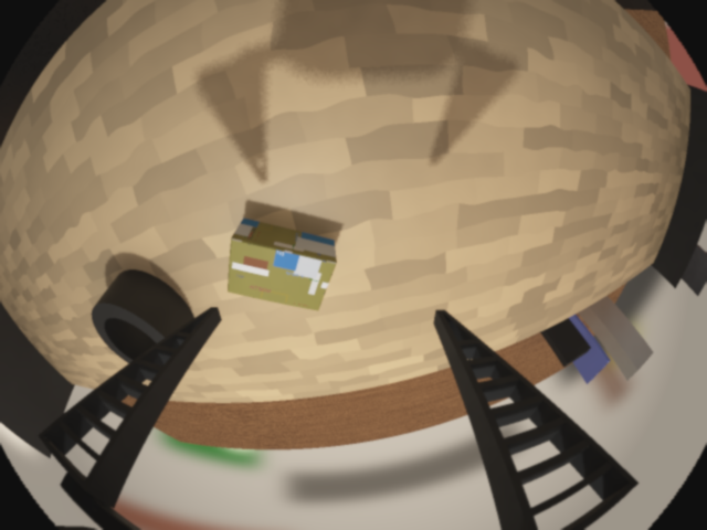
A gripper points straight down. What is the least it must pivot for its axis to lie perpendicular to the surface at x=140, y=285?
90 degrees
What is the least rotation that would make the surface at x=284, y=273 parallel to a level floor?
0 degrees
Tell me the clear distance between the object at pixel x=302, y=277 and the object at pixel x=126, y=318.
8 centimeters
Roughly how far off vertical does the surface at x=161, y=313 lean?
0 degrees
